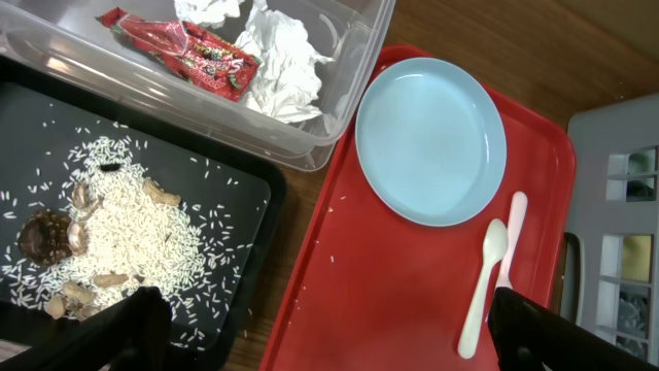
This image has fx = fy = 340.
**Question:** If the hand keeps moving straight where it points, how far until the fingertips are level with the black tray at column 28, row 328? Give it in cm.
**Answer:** 11.0 cm

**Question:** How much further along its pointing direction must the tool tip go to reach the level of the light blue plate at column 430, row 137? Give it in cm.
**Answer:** 29.5 cm

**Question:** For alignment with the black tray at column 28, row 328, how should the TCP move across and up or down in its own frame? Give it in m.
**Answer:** 0.233 m to the left, 0.139 m down

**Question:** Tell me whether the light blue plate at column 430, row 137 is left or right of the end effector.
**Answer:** right

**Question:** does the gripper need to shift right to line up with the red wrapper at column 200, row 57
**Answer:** no

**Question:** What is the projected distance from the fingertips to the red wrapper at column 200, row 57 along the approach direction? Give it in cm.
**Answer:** 25.1 cm

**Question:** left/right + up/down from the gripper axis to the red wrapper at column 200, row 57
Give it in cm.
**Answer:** 11.8 cm to the left, 4.5 cm up

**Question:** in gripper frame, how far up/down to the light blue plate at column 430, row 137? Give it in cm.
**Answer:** 4.5 cm down

